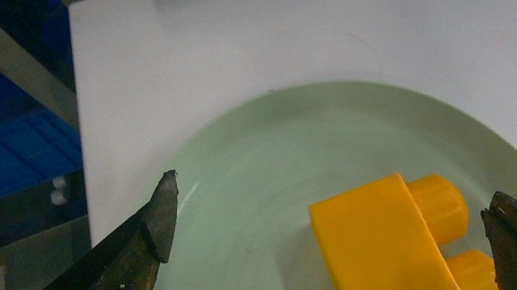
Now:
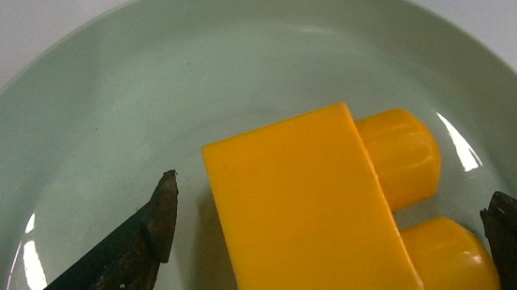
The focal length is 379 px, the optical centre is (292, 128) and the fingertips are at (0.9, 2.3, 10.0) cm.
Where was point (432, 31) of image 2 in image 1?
[450, 118]
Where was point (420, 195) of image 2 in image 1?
[456, 234]
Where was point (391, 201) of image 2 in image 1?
[437, 239]
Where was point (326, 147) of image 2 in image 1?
[388, 203]
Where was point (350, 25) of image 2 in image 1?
[392, 114]
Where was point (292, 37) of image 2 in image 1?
[350, 124]
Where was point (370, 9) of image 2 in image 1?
[405, 103]
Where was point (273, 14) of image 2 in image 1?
[335, 108]
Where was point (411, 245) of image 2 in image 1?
[453, 269]
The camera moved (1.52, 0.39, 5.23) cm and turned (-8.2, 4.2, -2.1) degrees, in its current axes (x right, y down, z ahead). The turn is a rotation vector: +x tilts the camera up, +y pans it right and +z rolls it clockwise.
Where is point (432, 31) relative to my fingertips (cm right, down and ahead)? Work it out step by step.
Same point in image 1: (450, 118)
Lens distortion: small
With the camera's turn undone = (450, 118) rotated by (8.2, -4.2, 2.1) degrees = (421, 69)
Parallax in y = 69 - 31 = 38 px
Pixels from centre = 69 - 128 = -59 px
Depth = (focal length · move down - pixels from centre · move ahead) / parallax = (379 · 0.39 - (-59) · 5.23) / 38 = (147.81 - (-308.57)) / 38 = 456.38 / 38 = 12.0 cm
Right of the camera = (x - centre x) · depth / focal length = (432 - 292) · 12.0 / 379 = 4.4 cm
Down from the camera = (y - centre y) · depth / focal length = (31 - 128) · 12.0 / 379 = -3.1 cm
From the fingertips = (right, down, depth) - fingertips = (4.4, -3.1, 12.0) - (0.9, 2.3, 10.0) = (3.5, -5.4, 2.0) cm
Between the fingers? no
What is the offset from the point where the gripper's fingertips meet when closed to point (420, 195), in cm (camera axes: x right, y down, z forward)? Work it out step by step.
Same point in image 1: (456, 234)
Lens distortion: small, but the parallax is too slight for a reliable depth
Depth ≈ 9.7 cm
Right of the camera = (x - centre x) · depth / focal length = (420 - 292) · 9.7 / 379 = 3.3 cm
Down from the camera = (y - centre y) · depth / focal length = (195 - 128) · 9.7 / 379 = 1.7 cm
From the fingertips = (right, down, depth) - fingertips = (3.3, 1.7, 9.7) - (0.9, 2.3, 10.0) = (2.4, -0.6, -0.3) cm
Between the fingers? maybe
